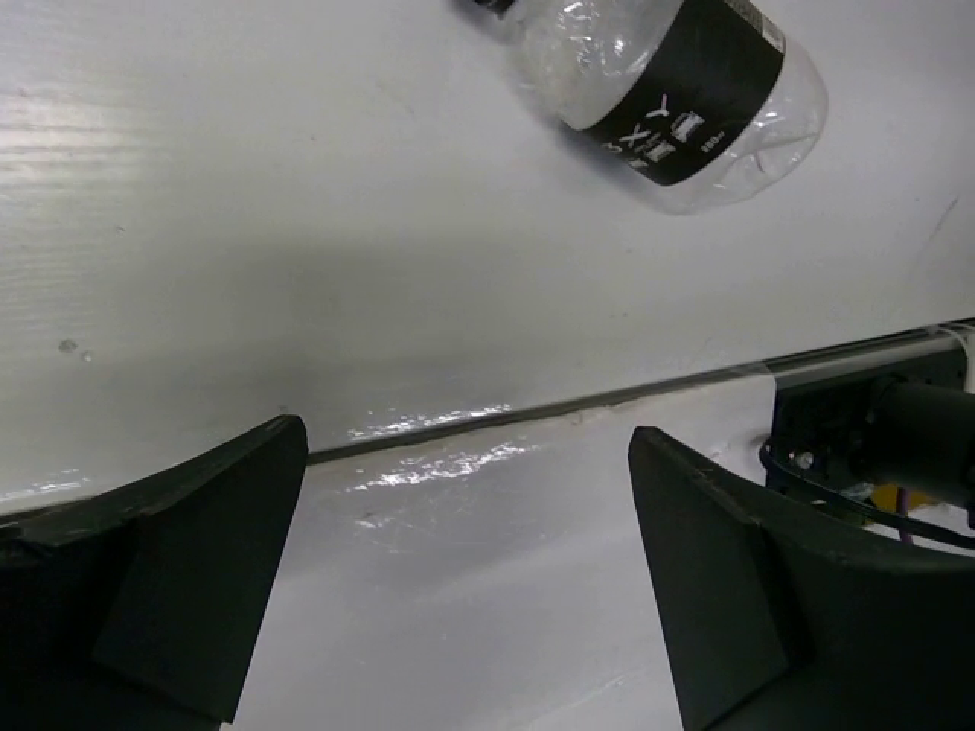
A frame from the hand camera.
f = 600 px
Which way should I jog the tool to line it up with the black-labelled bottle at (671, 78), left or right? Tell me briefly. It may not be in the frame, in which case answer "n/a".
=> Right for the black-labelled bottle at (671, 78).
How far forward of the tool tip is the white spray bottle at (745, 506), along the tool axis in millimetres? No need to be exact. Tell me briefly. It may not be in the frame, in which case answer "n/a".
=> n/a
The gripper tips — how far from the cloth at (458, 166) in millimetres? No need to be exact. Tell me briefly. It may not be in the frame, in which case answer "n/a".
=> n/a
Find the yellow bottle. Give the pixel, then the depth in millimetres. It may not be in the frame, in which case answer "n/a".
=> n/a
